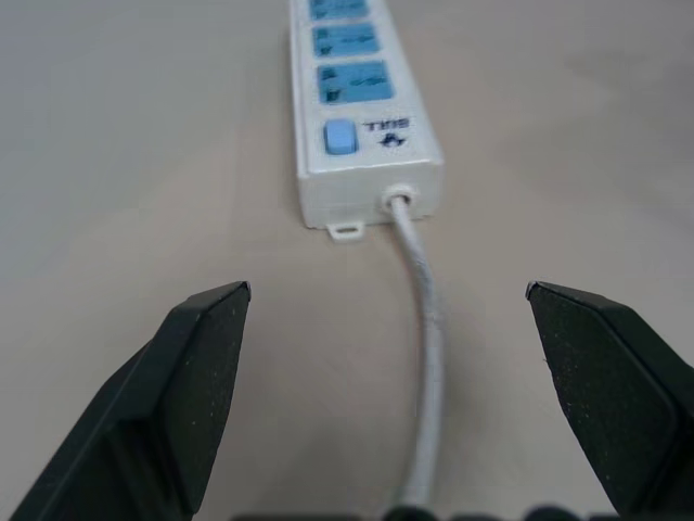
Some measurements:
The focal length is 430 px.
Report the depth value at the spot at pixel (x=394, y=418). 13.4 cm
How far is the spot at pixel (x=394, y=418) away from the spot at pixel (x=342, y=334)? 3.4 cm
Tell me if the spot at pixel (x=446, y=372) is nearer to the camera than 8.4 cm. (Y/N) N
